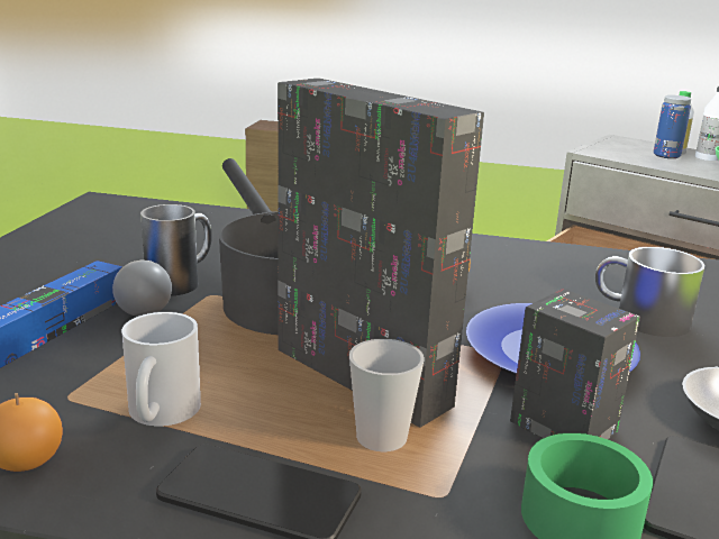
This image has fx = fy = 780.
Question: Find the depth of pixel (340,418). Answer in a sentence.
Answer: The depth is 0.743 m.

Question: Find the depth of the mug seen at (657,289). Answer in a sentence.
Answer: The depth is 0.912 m.

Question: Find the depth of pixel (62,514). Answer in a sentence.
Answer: The depth is 0.607 m.

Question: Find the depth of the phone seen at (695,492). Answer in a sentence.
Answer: The depth is 0.645 m.

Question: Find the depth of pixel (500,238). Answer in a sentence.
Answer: The depth is 1.232 m.

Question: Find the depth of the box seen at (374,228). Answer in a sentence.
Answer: The depth is 0.707 m.

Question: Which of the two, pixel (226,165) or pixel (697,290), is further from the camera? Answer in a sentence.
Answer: The farther one is pixel (226,165).

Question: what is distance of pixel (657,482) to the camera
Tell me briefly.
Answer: Roughly 0.655 m.

